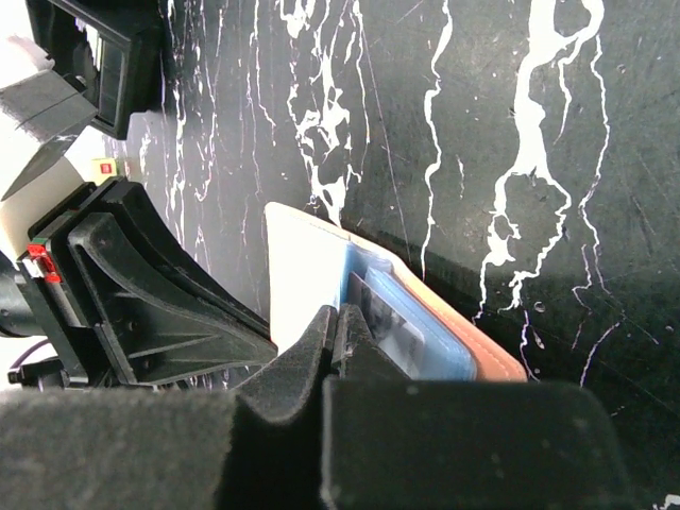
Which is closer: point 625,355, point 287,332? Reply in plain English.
Between point 625,355 and point 287,332, the one that comes first in depth is point 625,355.

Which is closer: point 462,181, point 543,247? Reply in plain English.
Between point 462,181 and point 543,247, the one that comes first in depth is point 543,247.

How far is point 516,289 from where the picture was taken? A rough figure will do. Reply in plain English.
The camera sees point 516,289 at a depth of 13 cm.

